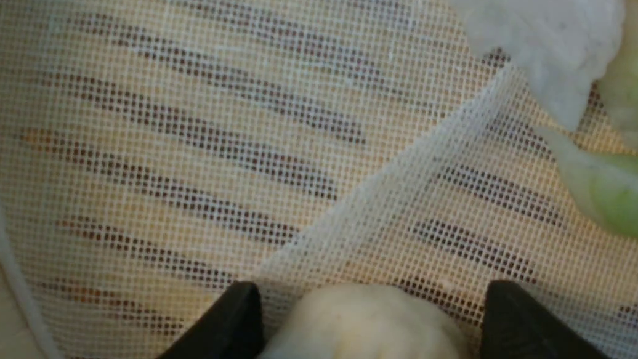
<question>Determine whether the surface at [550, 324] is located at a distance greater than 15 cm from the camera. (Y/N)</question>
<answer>N</answer>
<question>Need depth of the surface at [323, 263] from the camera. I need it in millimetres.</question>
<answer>About 121 mm</answer>
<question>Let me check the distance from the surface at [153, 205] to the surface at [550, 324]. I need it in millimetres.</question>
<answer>About 82 mm</answer>
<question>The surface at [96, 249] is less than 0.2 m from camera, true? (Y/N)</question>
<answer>Y</answer>
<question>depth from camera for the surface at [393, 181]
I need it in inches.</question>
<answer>About 4.6 in</answer>
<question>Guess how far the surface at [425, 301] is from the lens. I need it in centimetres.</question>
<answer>About 11.8 cm</answer>
